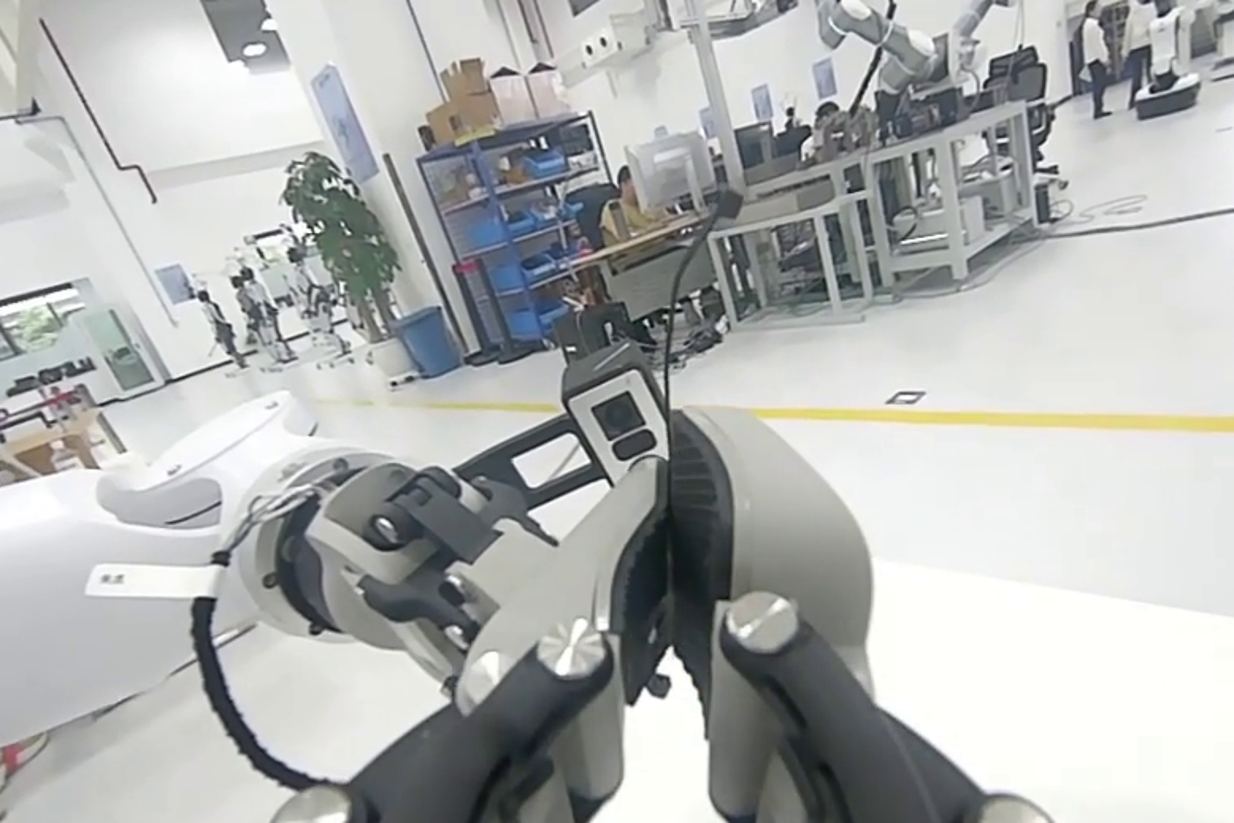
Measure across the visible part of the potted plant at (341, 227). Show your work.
True size: about 127.3 cm
Edge pixels: (299, 159), (395, 316)
Size in the image = sqrt((395 - 299)^2 + (316 - 159)^2) = 184 px
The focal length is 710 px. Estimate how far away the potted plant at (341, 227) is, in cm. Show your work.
Distance from the camera = focal length * true size / size in the image = 710 * 127.3 / 184 = 491.2 cm
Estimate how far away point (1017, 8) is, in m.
4.040
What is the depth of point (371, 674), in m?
2.050
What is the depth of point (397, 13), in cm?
462.3
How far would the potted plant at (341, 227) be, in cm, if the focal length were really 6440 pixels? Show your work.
Distance from the camera = focal length * true size / size in the image = 6440 * 127.3 / 184 = 4455.5 cm
